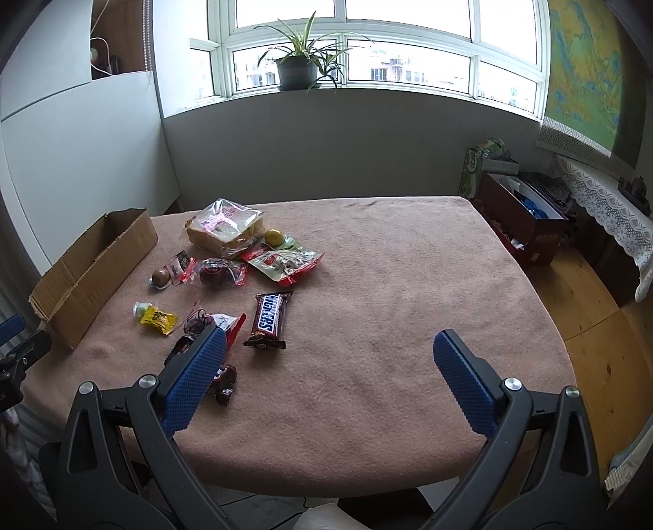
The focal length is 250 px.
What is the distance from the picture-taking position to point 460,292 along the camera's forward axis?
26.1 cm

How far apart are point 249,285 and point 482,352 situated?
0.883ft

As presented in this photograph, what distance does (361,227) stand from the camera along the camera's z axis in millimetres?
371

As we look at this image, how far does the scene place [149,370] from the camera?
7.60 inches

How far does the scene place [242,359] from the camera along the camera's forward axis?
21.3 centimetres

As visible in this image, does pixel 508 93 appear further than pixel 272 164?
Yes

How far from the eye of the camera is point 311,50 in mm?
581

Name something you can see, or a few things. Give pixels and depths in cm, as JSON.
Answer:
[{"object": "red carton", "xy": [527, 228], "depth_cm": 53.7}, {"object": "potted plant", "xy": [298, 73], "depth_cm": 63.2}, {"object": "pinkish-brown cloth", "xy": [388, 285], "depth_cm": 28.0}]

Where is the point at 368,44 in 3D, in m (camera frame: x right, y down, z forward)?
(0.242, -1.259, 1.075)

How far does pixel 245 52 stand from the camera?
1.082 m

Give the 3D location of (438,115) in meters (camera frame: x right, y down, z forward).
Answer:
(0.382, -0.490, 0.708)

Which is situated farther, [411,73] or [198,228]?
[411,73]

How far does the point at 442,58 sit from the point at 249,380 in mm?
1836

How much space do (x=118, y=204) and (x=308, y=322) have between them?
0.656 metres

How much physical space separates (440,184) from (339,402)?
0.913m

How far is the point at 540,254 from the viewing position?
576mm

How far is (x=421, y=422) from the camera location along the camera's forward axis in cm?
16.0

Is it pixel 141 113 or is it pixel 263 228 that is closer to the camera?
pixel 263 228
